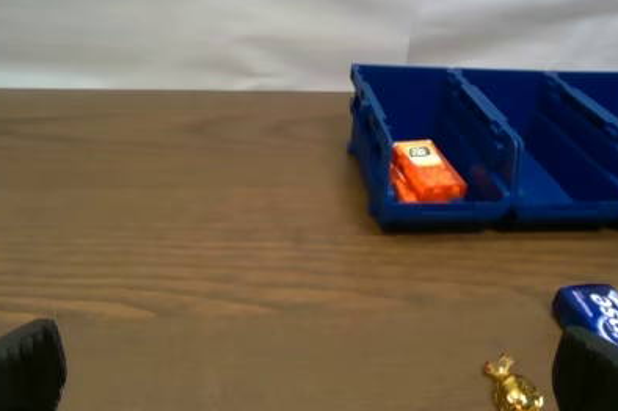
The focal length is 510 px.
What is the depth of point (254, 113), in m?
0.572
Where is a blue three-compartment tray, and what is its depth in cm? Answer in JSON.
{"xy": [585, 148], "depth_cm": 43.8}
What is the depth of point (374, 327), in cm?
32.0
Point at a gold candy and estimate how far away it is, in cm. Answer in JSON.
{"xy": [516, 392], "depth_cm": 27.4}
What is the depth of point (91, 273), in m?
0.347
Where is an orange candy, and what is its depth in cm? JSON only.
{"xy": [432, 179], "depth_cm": 38.8}
